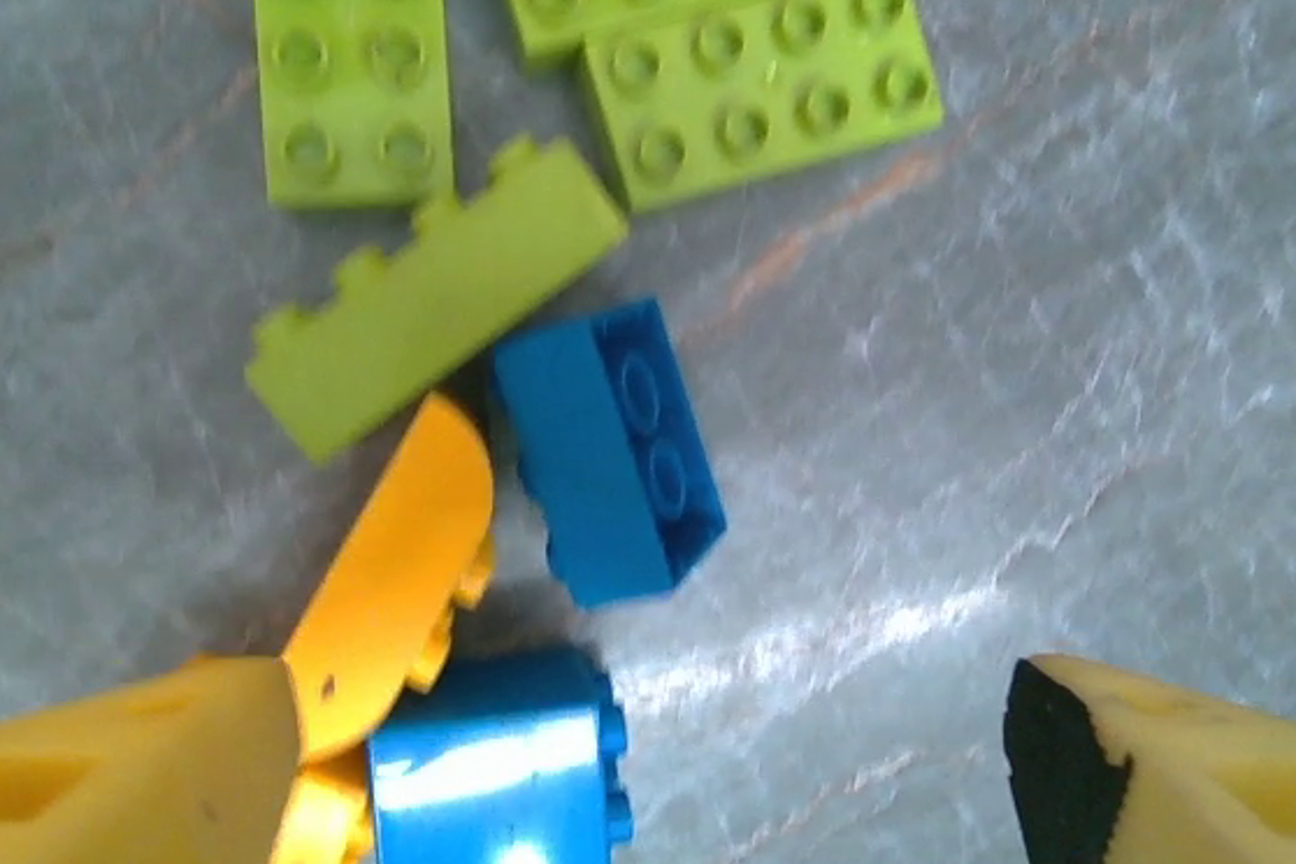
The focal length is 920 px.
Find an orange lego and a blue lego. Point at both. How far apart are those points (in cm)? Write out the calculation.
Orange lego: pixel (372, 635), depth ≈ 14.7 cm
Blue lego: pixel (614, 465), depth ≈ 15.0 cm
Offset in the image plane ≈ 4.7 cm
Depth offset = 15.0 - 14.7 = 0.3 cm
Distance = √(offset in the image plane² + depth offset²) = √(4.7² + 0.3²) = 4.7 cm
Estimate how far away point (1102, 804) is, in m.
0.074
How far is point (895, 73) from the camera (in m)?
0.169
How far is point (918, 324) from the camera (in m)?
0.194
